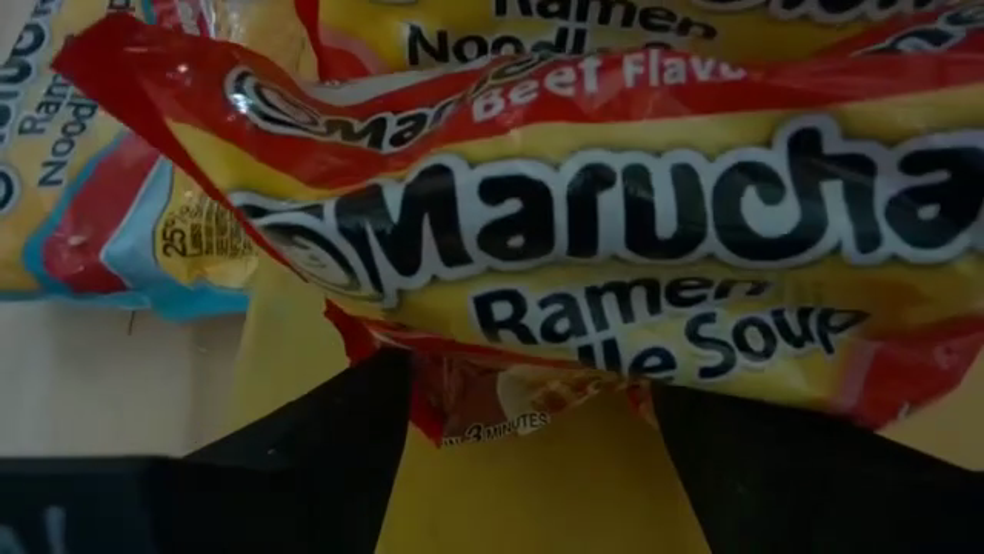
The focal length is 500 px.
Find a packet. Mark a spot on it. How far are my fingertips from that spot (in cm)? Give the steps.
Where the fingertips would meet: pixel (541, 369), depth ≈ 11.0 cm
Packet: pixel (763, 279), depth ≈ 6.0 cm
Ahead = object depth - fingertip depth = 6.0 - 11.0 = -5.0 cm
Right of the fingertips ≈ 2.2 cm
Down from the fingertips ≈ -1.9 cm
Straight-line distance = √(ahead² + right² + down²) = √((-5.0)² + 2.2² + (-1.9)²) = 5.8 cm
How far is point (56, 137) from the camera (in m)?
0.14
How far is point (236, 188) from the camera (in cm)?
6.3
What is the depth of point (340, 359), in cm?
14.7
